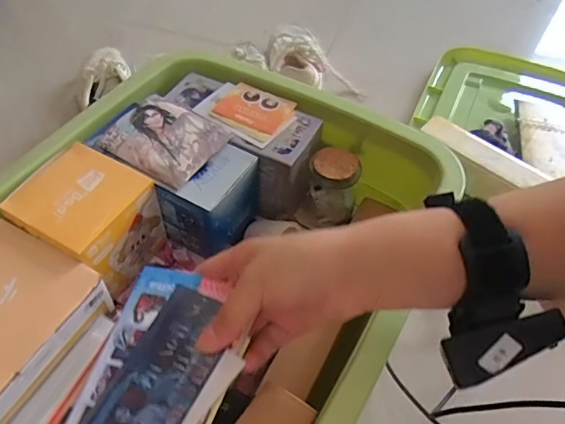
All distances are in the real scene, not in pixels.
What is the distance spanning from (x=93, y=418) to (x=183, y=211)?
0.603ft

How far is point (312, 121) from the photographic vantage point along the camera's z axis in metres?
0.472

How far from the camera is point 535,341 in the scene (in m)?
0.288

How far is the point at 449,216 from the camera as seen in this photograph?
296 mm

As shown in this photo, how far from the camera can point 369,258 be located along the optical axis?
288 mm

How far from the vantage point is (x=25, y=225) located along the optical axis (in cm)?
38.1

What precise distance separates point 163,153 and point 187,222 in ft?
0.211

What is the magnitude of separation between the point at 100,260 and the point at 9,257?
0.068m

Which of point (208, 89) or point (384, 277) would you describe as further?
point (208, 89)

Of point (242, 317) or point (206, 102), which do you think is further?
point (206, 102)

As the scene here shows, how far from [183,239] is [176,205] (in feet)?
0.186

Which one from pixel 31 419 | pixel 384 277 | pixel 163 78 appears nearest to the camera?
pixel 384 277

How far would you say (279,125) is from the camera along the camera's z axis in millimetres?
465

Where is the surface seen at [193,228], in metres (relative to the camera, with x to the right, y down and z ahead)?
(-0.080, 0.015, 0.437)

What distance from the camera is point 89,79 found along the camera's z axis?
0.786m

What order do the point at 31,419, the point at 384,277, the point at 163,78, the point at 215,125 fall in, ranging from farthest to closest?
the point at 163,78, the point at 215,125, the point at 31,419, the point at 384,277

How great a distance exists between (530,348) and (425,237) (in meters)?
0.088

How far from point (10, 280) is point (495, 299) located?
33.5cm

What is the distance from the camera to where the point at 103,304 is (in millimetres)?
378

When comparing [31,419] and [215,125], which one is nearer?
[31,419]

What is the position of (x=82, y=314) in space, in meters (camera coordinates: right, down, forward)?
(-0.149, 0.076, 0.357)

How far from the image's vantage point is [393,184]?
489 millimetres

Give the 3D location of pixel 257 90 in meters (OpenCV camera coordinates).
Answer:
(-0.025, -0.123, 0.493)
